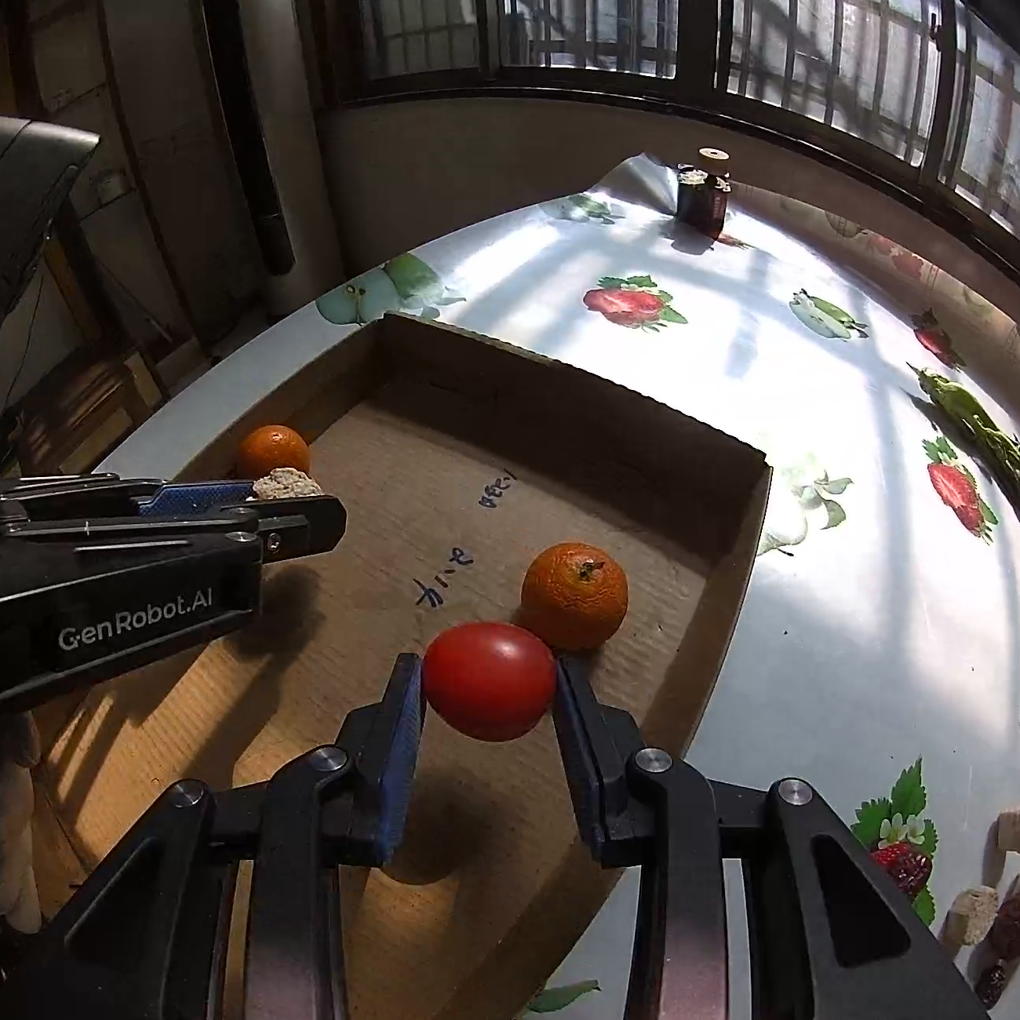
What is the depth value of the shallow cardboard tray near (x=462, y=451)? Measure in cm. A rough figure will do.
About 21 cm
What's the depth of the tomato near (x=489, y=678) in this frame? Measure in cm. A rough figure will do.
About 10 cm
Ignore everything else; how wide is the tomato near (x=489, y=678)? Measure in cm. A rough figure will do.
About 3 cm
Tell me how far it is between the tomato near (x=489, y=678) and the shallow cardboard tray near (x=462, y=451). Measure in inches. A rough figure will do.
About 5 in
